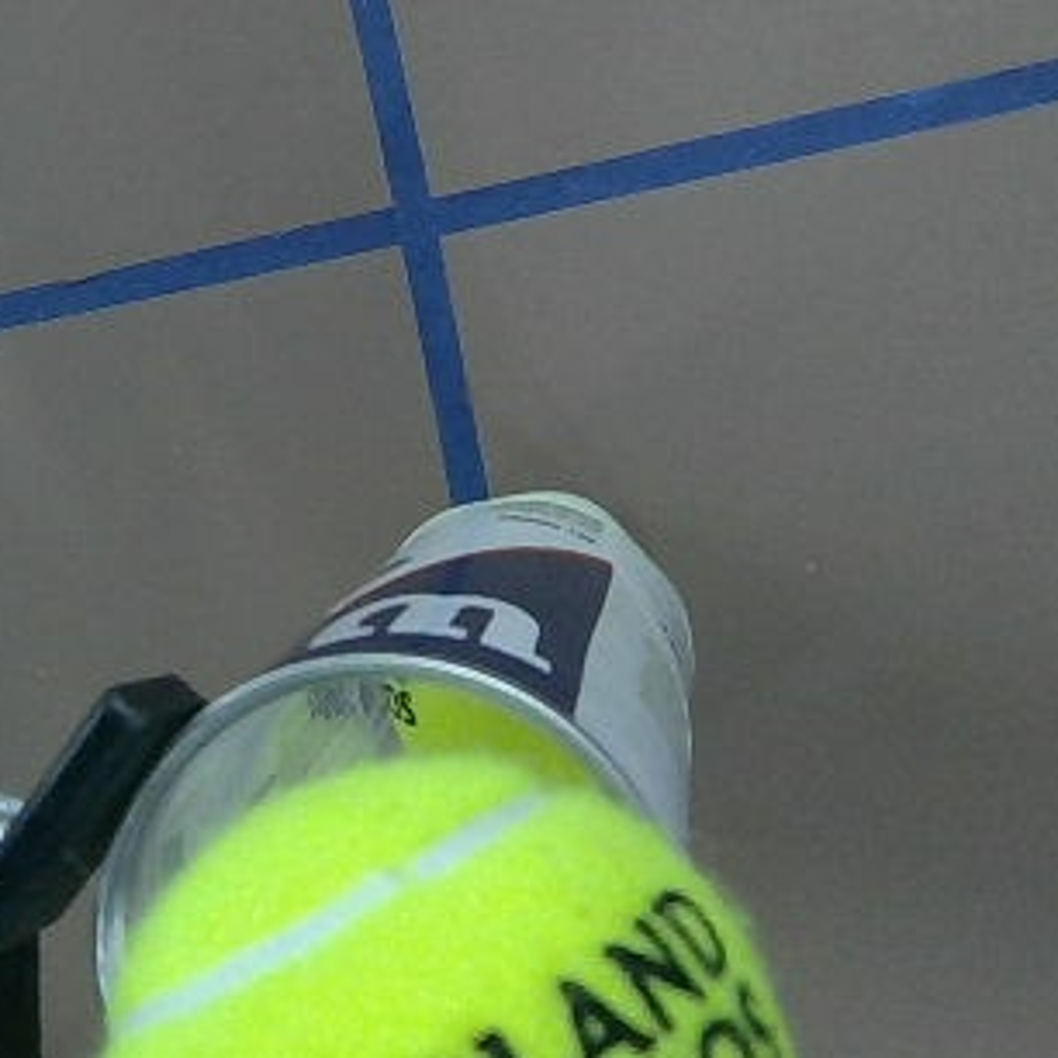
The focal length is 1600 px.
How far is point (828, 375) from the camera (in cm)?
38.5
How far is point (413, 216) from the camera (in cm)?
41.2
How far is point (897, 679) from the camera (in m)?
0.381
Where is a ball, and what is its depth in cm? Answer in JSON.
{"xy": [433, 942], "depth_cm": 11.6}
